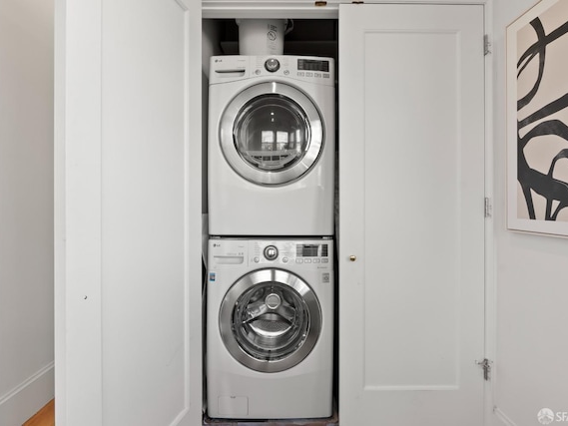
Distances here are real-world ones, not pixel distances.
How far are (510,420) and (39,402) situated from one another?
7.23 feet

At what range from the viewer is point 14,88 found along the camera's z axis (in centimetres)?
162

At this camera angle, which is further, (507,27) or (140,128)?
(507,27)

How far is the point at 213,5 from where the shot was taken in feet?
5.59

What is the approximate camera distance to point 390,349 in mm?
1684

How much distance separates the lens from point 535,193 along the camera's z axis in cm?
133

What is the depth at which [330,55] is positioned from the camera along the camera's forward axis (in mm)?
2631

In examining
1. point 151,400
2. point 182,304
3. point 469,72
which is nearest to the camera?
point 151,400

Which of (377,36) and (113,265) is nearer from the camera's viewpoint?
(113,265)

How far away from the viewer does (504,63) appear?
1535mm

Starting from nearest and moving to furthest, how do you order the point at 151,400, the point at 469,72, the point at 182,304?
the point at 151,400 → the point at 182,304 → the point at 469,72

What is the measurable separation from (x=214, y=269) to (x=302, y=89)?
101 cm

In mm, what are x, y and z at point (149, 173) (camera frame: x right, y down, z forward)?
(-442, -131, 1162)

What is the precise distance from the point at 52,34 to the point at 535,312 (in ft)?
8.76

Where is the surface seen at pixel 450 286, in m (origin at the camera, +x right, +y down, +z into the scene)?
(0.79, 0.35, 1.68)

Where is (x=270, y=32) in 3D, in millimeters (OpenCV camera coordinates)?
(-76, -976, 1912)

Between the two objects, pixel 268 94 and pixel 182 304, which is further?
pixel 268 94

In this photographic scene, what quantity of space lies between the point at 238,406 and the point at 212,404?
130 millimetres

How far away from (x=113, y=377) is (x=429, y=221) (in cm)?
142

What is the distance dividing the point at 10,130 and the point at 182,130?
87 cm

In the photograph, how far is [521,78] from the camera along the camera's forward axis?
1.40m

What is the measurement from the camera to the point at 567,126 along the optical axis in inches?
46.3

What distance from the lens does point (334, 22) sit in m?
2.37
